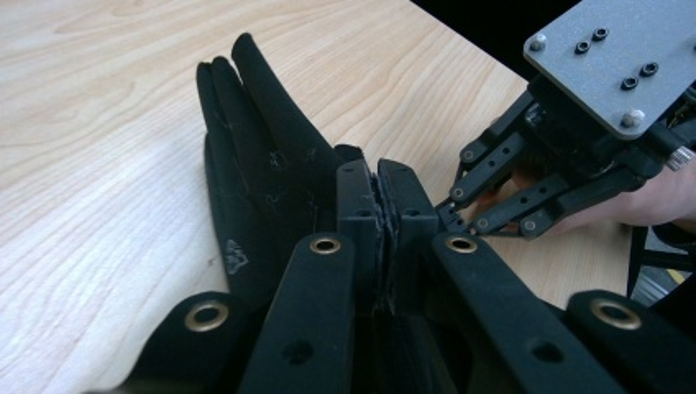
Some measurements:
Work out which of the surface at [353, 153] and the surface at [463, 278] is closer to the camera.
The surface at [463, 278] is in front.
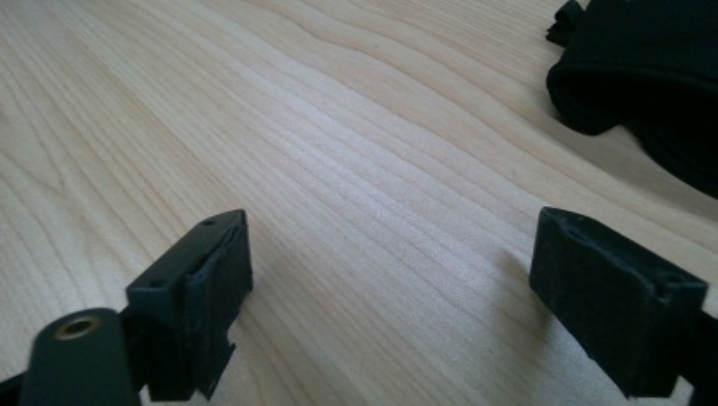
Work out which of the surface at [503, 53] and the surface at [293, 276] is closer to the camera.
The surface at [293, 276] is in front.
